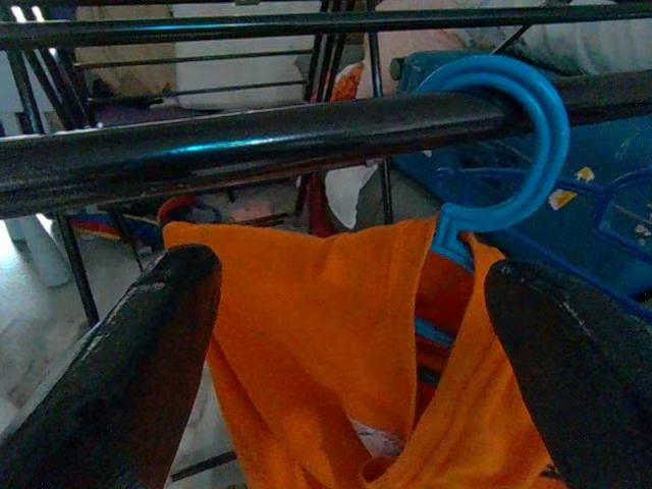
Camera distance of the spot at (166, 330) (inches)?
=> I'd estimate 2.6 inches.
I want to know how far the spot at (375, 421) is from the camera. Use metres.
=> The camera is 0.167 metres from the spot at (375, 421).
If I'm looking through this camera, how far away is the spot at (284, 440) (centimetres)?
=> Depth: 17.1 centimetres.
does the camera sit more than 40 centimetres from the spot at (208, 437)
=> Yes.
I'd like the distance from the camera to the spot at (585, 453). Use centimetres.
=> About 6.7 centimetres from the camera.
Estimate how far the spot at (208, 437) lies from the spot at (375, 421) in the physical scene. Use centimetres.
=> Roughly 76.1 centimetres in a straight line.
